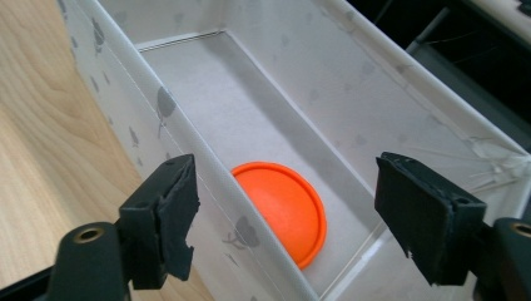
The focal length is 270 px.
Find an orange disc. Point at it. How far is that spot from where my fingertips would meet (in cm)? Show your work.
Where the fingertips would meet: pixel (286, 171), depth: about 11.2 cm
Orange disc: pixel (284, 210), depth: about 35.7 cm
Ahead = object depth - fingertip depth = 35.7 - 11.2 = 24.5 cm
Right of the fingertips: about 1.8 cm
Down from the fingertips: about 6.9 cm
Total distance = sqrt(ahead^2 + right^2 + down^2) = sqrt(24.5^2 + 1.8^2 + 6.9^2) = 25.5 cm
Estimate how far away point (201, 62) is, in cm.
46.2
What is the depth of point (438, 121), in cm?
31.8
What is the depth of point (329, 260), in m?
0.352
